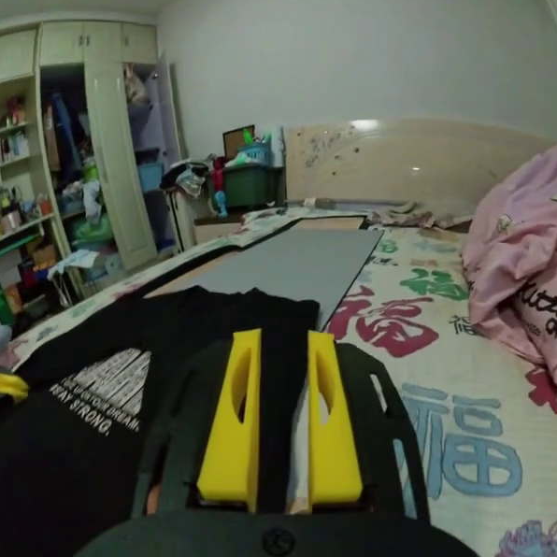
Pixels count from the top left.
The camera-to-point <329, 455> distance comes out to 6 cm.
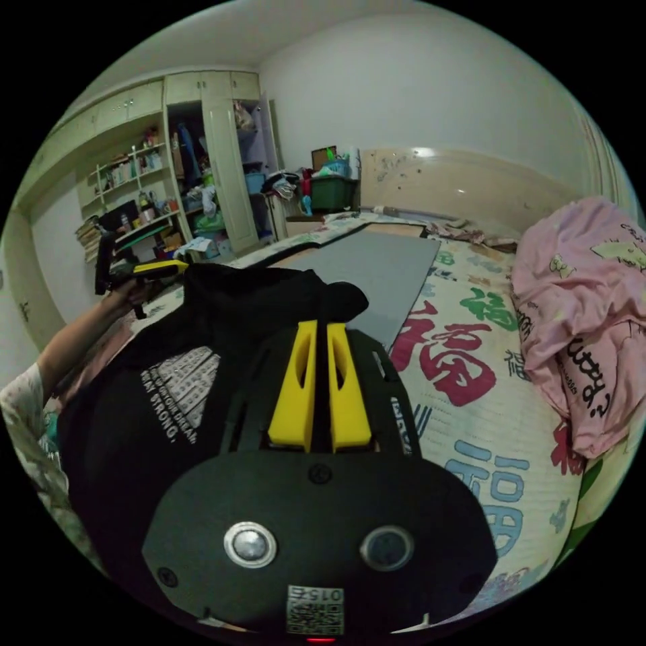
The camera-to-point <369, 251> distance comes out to 83 cm.
